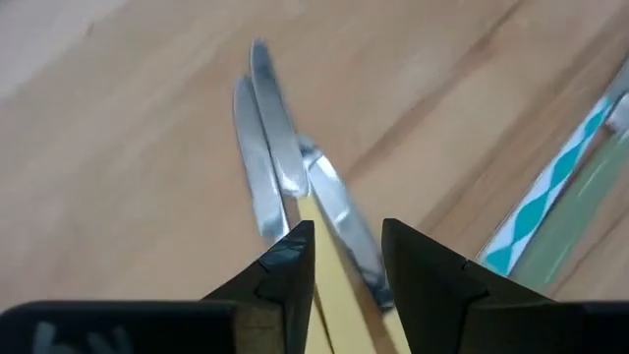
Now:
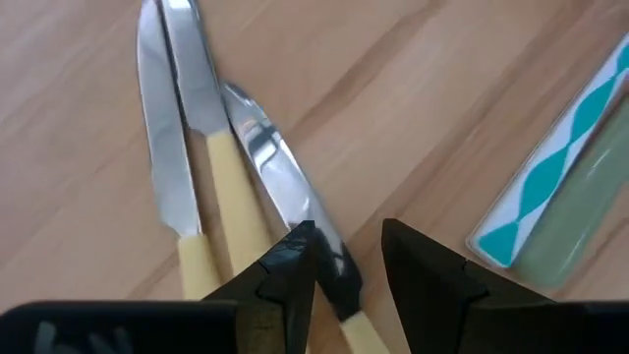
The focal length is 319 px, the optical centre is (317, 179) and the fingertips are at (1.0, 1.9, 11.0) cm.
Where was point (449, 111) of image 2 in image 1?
[462, 162]
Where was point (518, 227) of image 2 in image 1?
[512, 250]
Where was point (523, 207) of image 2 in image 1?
[515, 236]
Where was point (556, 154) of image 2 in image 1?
[539, 199]
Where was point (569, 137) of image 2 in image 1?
[549, 184]
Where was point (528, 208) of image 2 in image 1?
[518, 237]
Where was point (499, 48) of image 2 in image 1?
[498, 117]
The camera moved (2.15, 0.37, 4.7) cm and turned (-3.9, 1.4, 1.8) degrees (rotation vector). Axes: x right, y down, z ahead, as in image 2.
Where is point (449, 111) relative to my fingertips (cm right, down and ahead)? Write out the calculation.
Match in image 1: (462, 162)
Lens distortion: small
Without the rotation = (462, 162) rotated by (3.9, -1.4, -1.8) degrees = (453, 136)
Parallax in y = 136 - 111 = 25 px
Pixels from centre = 136 - 179 = -43 px
Depth = (focal length * move down - pixels from centre * move ahead) / parallax = (319 * 0.37 - (-43) * 4.7) / 25 = (118.03 - (-202.1)) / 25 = 320.13 / 25 = 12.8 cm
Right of the camera = (x - centre x) * depth / focal length = (449 - 317) * 12.8 / 319 = 5.3 cm
Down from the camera = (y - centre y) * depth / focal length = (111 - 179) * 12.8 / 319 = -2.7 cm
From the fingertips = (right, down, depth) - fingertips = (5.3, -2.7, 12.8) - (1.0, 1.9, 11.0) = (4.3, -4.6, 1.8) cm
Is that point where the fingertips would close? no
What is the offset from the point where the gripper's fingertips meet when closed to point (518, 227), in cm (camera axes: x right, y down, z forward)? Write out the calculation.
Match in image 1: (512, 250)
Lens distortion: small
Without the rotation = (512, 250) rotated by (3.9, -1.4, -1.8) degrees = (501, 221)
Parallax in x = 501 - 518 = -17 px
Pixels from centre = 501 - 317 = 184 px
Depth = (focal length * move right - pixels from centre * move ahead) / parallax = (319 * 2.15 - 184 * 4.7) / (-17) = (685.85 - 864.8) / (-17) = -178.95 / (-17) = 10.5 cm
Right of the camera = (x - centre x) * depth / focal length = (518 - 317) * 10.5 / 319 = 6.6 cm
Down from the camera = (y - centre y) * depth / focal length = (227 - 179) * 10.5 / 319 = 1.6 cm
From the fingertips = (right, down, depth) - fingertips = (6.6, 1.6, 10.5) - (1.0, 1.9, 11.0) = (5.6, -0.3, -0.5) cm
Is that point where the fingertips would close? no
